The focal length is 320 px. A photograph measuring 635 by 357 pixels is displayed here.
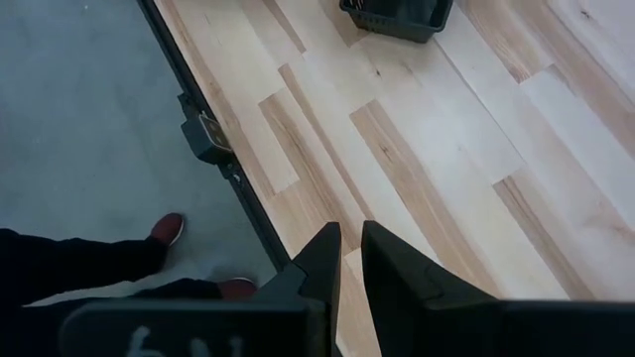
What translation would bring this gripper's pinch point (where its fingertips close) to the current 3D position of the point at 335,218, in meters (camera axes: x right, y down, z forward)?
(0.006, 0.024, 0.257)

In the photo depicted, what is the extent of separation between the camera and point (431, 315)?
5.4 centimetres

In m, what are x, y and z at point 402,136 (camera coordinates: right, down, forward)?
(0.092, -0.050, 0.365)

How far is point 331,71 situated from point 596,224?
1.066 ft

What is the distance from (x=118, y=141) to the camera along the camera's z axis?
4.663ft

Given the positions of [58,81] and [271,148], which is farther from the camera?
[58,81]

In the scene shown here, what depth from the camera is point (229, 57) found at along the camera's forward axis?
414mm

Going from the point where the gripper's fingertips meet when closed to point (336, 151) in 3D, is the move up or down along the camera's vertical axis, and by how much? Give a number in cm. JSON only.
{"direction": "up", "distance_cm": 5.2}

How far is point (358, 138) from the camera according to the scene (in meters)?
0.373

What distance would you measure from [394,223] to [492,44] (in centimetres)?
23.2

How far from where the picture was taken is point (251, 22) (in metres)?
0.415

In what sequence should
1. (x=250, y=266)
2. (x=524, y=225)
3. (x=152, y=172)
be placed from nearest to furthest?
(x=524, y=225)
(x=250, y=266)
(x=152, y=172)

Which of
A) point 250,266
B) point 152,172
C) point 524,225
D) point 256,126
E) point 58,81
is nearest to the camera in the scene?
point 524,225

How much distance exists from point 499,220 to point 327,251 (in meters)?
0.318

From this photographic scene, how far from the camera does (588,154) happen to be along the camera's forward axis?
1.090 ft

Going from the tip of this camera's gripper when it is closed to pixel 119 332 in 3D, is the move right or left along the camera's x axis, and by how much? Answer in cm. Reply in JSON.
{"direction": "left", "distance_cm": 3.2}

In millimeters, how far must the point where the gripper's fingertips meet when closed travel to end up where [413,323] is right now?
49

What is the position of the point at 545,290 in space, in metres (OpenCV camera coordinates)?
(0.226, 0.111, 0.323)

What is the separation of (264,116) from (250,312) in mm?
378

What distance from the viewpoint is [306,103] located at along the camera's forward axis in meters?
0.389

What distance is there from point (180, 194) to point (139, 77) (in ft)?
1.908

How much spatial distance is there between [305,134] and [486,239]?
0.230m

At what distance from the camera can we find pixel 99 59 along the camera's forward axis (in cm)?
149.4

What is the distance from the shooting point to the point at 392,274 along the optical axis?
2.84 inches

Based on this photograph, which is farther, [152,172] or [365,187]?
[152,172]

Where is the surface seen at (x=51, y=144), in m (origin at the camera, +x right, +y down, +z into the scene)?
(-1.251, -0.168, 1.480)

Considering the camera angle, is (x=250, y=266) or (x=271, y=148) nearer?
(x=271, y=148)
